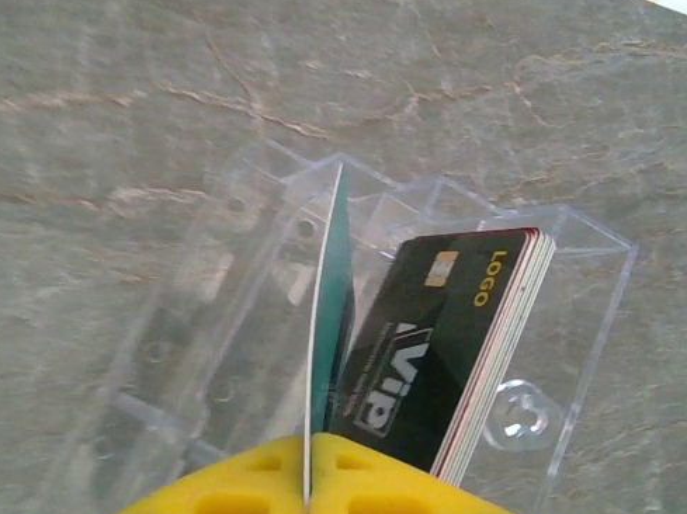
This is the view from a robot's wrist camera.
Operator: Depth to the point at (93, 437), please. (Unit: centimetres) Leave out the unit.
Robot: 19
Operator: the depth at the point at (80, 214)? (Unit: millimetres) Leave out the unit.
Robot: 191
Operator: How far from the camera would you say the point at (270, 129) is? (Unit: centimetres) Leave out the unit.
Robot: 22
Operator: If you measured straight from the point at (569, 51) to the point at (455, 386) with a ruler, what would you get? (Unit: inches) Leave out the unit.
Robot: 8
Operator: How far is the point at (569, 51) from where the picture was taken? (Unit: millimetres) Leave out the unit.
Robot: 270
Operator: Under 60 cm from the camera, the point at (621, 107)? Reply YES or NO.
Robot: YES
